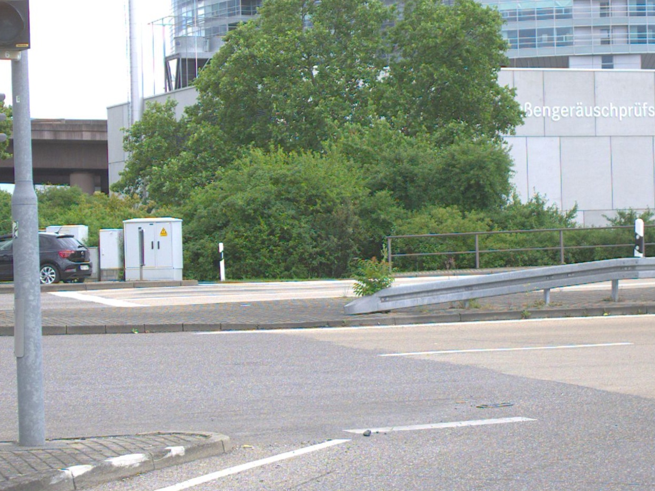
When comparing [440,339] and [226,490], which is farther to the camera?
[440,339]

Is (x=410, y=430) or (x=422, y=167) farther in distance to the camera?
(x=422, y=167)

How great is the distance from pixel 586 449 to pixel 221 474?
2597 mm

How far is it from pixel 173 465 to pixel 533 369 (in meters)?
7.80

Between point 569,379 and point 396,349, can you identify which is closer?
point 569,379

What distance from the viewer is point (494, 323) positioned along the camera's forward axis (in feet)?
81.2

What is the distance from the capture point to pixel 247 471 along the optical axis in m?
10.8

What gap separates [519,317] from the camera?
83.1 feet

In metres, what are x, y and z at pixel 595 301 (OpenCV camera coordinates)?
(4.03, 0.84, 27.59)

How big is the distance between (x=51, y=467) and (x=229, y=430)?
3.21m

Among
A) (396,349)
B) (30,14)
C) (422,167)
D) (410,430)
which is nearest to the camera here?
(30,14)

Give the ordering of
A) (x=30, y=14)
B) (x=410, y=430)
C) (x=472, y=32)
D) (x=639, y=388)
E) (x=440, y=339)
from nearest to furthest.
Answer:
(x=30, y=14) → (x=410, y=430) → (x=639, y=388) → (x=440, y=339) → (x=472, y=32)

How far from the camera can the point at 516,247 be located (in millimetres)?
50759

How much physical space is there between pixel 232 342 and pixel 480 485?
1157 cm

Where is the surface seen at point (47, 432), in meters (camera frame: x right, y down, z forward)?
(-2.05, 1.36, 13.29)

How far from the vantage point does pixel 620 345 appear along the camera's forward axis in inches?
814

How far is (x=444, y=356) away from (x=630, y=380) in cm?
331

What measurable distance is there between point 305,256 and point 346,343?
29743 millimetres

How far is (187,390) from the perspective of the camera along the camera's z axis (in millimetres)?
16101

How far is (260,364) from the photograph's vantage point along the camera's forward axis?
732 inches

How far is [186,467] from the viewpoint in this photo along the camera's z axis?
35.8 ft

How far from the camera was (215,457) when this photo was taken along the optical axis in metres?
11.3

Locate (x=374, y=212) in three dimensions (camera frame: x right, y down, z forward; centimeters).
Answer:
(133, -95, 5191)
